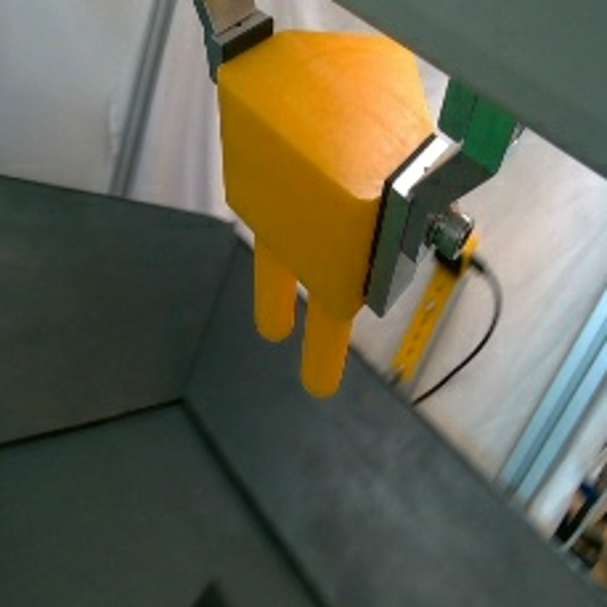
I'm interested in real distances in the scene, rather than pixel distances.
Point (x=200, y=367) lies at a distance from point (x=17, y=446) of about 237 mm.
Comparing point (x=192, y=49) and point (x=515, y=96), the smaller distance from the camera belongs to point (x=515, y=96).
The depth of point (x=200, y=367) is 592 mm.
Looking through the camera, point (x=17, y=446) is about 406 mm away.
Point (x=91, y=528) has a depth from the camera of 386 mm.
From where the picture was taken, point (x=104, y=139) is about 984 mm away.
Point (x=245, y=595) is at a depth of 418 mm.
